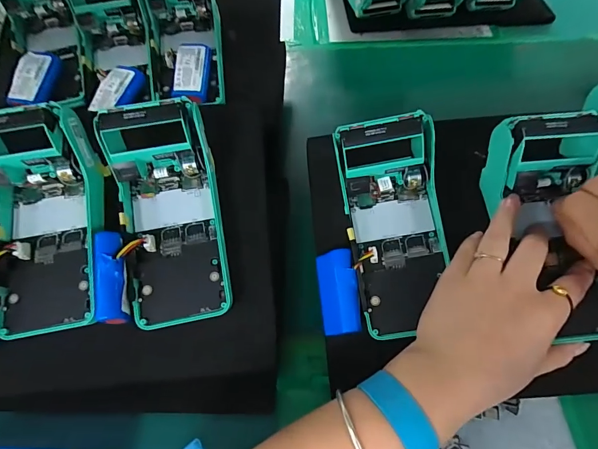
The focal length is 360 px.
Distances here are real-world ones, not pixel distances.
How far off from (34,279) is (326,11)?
2.004ft

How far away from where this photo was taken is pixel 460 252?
0.270m

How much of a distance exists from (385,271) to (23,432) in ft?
1.174

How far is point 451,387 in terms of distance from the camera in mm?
214

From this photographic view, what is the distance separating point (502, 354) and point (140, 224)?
0.951 ft

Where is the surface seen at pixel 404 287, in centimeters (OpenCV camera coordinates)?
(8.5, 5.1, 28.1)

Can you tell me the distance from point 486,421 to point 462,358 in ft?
0.393

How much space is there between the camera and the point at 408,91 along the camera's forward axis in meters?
0.595

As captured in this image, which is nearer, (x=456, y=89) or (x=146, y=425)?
(x=146, y=425)

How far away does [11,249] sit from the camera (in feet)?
0.925

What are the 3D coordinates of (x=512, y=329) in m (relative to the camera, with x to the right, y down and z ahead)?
(0.141, 0.069, 0.225)

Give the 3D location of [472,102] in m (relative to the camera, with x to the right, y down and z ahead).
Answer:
(0.298, -0.207, 0.611)

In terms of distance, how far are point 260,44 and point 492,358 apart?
1.358 feet

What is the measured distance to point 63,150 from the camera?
0.943 ft

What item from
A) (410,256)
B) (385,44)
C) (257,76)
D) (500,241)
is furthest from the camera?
(385,44)

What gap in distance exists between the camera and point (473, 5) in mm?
606

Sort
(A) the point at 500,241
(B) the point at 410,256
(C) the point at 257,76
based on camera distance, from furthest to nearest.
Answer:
(C) the point at 257,76
(B) the point at 410,256
(A) the point at 500,241

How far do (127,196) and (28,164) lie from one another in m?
0.073

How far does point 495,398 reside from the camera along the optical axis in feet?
0.711

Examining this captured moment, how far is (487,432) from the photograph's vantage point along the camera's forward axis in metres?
0.284

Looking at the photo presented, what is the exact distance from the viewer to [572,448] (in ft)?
0.904

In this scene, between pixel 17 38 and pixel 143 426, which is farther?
pixel 17 38
